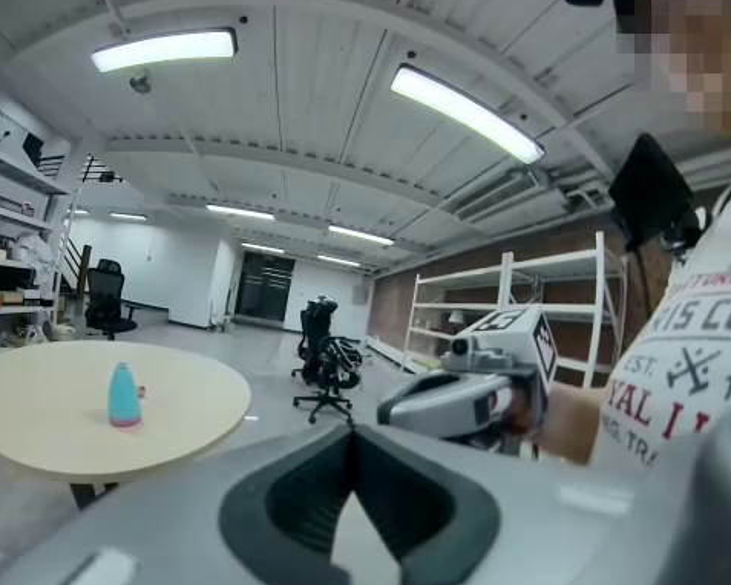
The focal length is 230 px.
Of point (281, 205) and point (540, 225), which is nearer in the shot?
point (540, 225)

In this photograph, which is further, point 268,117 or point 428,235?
point 428,235

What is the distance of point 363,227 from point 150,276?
5.57m

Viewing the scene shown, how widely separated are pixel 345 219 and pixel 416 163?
2295mm

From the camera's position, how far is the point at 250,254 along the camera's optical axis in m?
5.58

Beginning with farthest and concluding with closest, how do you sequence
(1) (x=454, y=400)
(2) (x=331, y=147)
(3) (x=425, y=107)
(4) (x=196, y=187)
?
(4) (x=196, y=187), (2) (x=331, y=147), (3) (x=425, y=107), (1) (x=454, y=400)

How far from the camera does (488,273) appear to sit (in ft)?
8.81

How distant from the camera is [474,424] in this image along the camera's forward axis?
13.5 centimetres

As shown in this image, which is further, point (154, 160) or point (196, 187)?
point (196, 187)

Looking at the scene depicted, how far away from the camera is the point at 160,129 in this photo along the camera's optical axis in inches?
74.59

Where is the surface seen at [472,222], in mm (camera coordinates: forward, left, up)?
(3135, -1528, 1001)

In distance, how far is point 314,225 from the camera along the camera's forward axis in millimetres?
4678

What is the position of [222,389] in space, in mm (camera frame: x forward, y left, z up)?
(702, 516, -351)

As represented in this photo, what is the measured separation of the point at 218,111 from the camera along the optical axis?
1800 mm

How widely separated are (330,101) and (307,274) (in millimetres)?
4424

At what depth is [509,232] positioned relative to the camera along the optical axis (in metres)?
3.06

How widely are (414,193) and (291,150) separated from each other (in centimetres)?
167.6

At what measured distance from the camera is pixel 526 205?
91.86 inches

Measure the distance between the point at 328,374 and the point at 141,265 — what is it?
614.5 cm

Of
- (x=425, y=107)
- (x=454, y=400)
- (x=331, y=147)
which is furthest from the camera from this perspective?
(x=331, y=147)

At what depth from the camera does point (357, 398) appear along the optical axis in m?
2.85

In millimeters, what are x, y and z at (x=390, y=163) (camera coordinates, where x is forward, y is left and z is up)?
(2622, -311, 1561)

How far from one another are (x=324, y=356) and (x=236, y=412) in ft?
5.21
